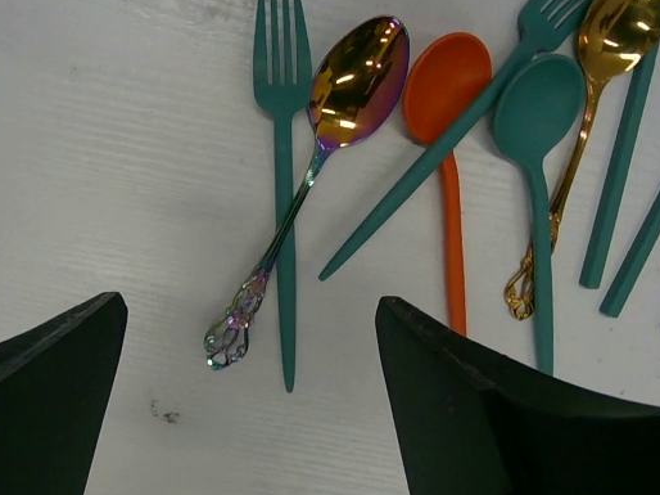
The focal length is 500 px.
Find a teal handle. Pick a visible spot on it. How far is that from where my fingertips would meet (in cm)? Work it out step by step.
Where the fingertips would meet: at (250, 306), depth ≈ 14.9 cm
Teal handle: at (642, 73), depth ≈ 21.1 cm
Forward = object depth − fingertip depth = 21.1 − 14.9 = 6.2 cm
Right of the fingertips ≈ 16.5 cm
Down from the fingertips ≈ -9.1 cm
Total distance = √(forward² + right² + down²) = √(6.2² + 16.5² + (-9.1)²) = 19.8 cm
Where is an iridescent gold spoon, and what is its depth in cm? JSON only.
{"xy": [360, 76], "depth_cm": 18.6}
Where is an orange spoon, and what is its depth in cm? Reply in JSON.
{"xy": [451, 72], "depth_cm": 19.4}
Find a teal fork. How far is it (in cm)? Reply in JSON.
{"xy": [283, 79], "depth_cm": 19.6}
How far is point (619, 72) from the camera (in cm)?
20.5
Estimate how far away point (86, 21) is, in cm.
19.4
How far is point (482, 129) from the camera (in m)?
0.216
